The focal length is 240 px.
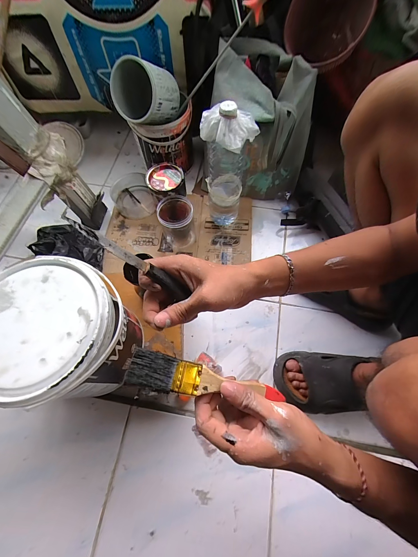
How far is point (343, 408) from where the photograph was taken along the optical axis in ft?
1.594

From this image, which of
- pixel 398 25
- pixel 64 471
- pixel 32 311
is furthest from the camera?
pixel 398 25

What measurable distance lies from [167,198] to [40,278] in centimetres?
37.6

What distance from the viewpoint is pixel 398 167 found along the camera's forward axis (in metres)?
0.335

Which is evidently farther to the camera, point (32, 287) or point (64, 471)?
point (64, 471)

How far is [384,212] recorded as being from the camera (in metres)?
0.379

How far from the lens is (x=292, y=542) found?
1.388ft

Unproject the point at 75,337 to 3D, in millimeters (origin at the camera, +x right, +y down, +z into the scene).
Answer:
(-154, 68, 278)

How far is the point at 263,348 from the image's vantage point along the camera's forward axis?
0.582m

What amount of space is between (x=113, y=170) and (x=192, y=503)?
3.058 ft

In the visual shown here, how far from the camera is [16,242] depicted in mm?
729

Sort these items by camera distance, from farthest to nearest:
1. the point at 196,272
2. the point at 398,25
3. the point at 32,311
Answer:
1. the point at 398,25
2. the point at 32,311
3. the point at 196,272

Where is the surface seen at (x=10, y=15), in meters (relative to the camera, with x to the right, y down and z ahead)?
(-0.488, -0.647, 0.590)

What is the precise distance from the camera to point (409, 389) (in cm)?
17.3

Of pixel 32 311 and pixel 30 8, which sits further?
pixel 30 8

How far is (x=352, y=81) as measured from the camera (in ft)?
2.026

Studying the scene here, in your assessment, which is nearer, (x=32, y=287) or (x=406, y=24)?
(x=32, y=287)

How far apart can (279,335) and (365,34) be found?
67.2 centimetres

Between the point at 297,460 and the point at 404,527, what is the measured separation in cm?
14.1

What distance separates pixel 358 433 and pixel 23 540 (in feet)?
2.180

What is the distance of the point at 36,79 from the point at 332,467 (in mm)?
1110

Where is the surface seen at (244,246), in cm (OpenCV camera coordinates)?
(10.1, -9.1, 68.6)

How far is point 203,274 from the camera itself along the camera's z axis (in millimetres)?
252
